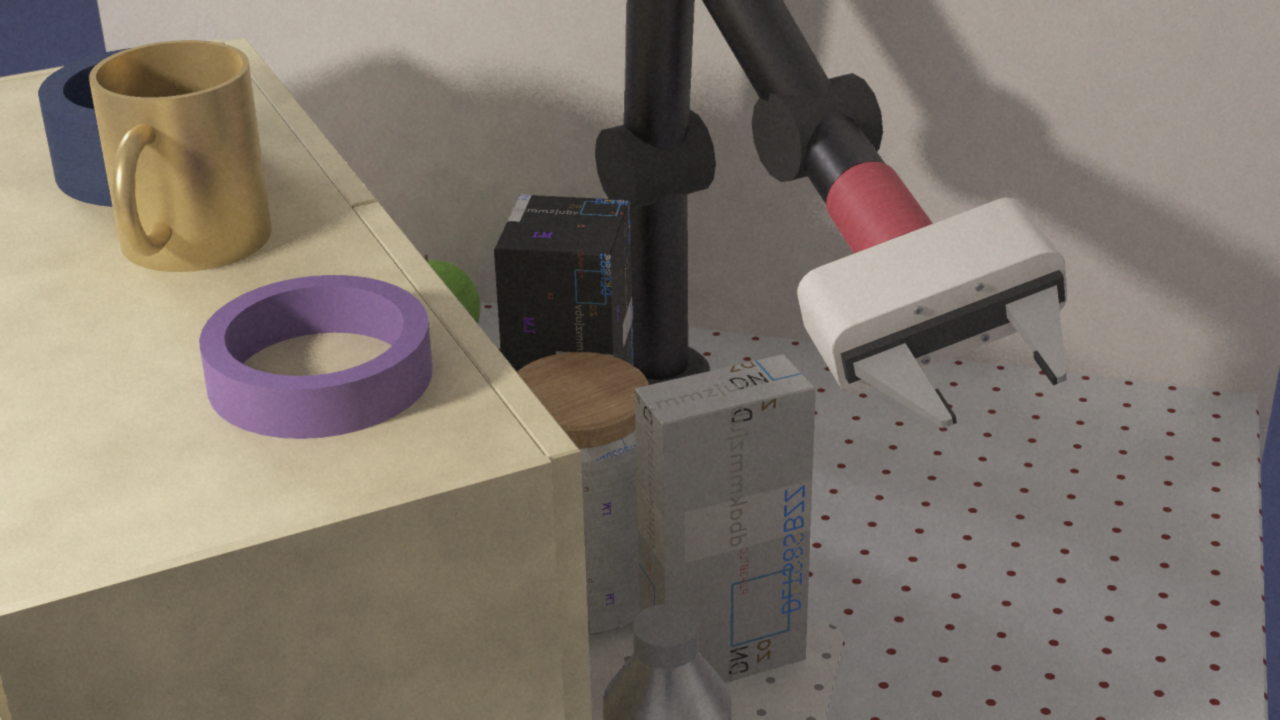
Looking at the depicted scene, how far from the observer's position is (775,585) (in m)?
1.006

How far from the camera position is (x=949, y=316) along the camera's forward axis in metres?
0.955

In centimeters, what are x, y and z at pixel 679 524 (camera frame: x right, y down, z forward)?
(2.0, 8.5, 95.9)

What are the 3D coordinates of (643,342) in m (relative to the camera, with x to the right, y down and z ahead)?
(0.002, -0.012, 1.229)

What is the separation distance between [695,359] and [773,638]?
0.286 metres

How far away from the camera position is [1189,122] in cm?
119.2

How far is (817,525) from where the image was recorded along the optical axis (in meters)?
1.157

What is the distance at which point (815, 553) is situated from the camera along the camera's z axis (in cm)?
113.2

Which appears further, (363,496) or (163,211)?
(163,211)

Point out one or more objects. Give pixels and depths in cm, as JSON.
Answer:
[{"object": "mug", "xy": [182, 154], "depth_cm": 85.8}, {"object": "box", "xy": [729, 509], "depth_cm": 96.7}]

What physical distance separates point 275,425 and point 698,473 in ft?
0.856

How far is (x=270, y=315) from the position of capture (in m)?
0.821

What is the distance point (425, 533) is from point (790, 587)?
32.9 centimetres

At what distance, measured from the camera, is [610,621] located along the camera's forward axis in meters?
1.057

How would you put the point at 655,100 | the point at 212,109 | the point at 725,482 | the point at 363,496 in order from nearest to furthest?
the point at 363,496 → the point at 212,109 → the point at 725,482 → the point at 655,100

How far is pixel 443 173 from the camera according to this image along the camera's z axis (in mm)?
1358

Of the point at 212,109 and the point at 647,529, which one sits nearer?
the point at 212,109

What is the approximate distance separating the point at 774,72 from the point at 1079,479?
33.9 cm
